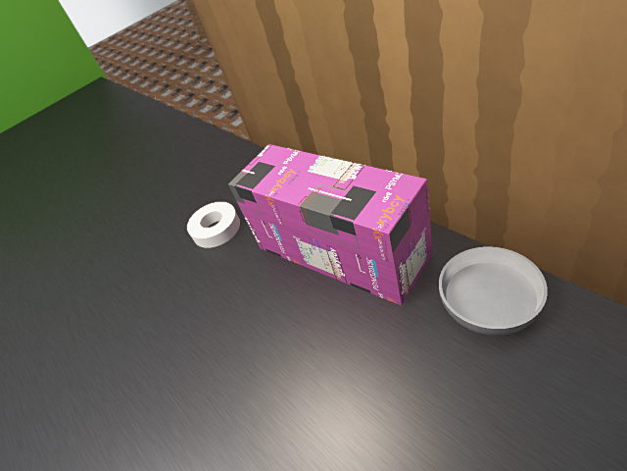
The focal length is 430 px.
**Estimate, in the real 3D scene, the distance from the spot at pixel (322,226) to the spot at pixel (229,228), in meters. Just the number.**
0.190

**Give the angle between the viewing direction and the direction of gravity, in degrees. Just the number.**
46

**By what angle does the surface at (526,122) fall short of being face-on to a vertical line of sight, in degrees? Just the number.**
90

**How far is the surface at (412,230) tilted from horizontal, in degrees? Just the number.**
90

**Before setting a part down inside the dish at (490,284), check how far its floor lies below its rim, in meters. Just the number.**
0.017

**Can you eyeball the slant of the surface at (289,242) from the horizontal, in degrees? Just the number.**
90

